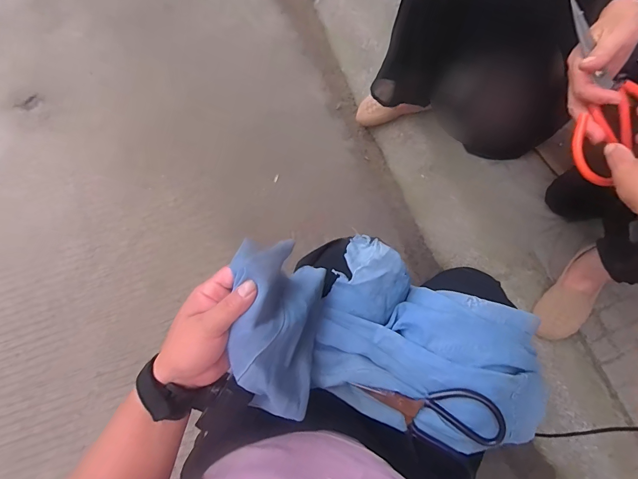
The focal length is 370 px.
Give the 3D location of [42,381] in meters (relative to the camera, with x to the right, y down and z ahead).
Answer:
(-0.666, 0.344, 0.933)

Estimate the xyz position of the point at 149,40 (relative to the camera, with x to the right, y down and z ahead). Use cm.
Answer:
(-52.9, -62.7, 119.4)

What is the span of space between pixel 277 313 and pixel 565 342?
70.4cm

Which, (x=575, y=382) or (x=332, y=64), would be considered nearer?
(x=575, y=382)

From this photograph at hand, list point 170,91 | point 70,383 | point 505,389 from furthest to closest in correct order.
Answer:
point 170,91 → point 70,383 → point 505,389

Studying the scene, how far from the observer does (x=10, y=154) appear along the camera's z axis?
44.85 inches

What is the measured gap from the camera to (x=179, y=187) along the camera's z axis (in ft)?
3.44

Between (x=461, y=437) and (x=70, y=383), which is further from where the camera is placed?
(x=70, y=383)

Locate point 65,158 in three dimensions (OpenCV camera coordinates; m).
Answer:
(-0.721, -0.233, 1.098)

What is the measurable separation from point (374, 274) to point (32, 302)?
979 mm

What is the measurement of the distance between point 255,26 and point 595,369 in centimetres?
129.6

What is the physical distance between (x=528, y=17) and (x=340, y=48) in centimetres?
53.6

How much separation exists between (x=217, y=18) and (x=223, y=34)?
2.11 inches

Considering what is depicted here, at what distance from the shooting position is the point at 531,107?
0.79 m

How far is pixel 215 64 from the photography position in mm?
1174

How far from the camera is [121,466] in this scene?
13.66 inches

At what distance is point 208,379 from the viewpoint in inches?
13.96

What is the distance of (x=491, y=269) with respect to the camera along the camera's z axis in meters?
0.84

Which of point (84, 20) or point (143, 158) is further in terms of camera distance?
point (84, 20)

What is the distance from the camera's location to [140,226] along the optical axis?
1035mm

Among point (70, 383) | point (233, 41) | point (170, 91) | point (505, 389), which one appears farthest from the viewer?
point (233, 41)

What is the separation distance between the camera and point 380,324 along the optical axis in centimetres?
47.4

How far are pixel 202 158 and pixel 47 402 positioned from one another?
703 mm
